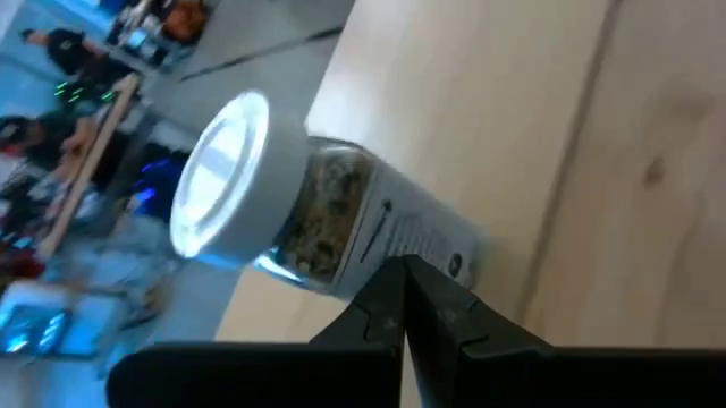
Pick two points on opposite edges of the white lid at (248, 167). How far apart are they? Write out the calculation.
True size: about 3.9 cm
Edge pixels: (202, 259), (274, 116)
Apparent size = sqrt((274 - 202)^2 + (259 - 116)^2) = 160 px
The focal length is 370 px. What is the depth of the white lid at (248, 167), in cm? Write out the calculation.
Distance = focal length * true size / apparent size = 370 * 3.9 / 160 = 9.0 cm
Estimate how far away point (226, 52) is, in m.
3.890
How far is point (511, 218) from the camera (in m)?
0.144
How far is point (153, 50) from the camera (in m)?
4.072
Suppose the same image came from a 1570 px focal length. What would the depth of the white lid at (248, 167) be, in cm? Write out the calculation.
Distance = focal length * true size / apparent size = 1570 * 3.9 / 160 = 38.3 cm
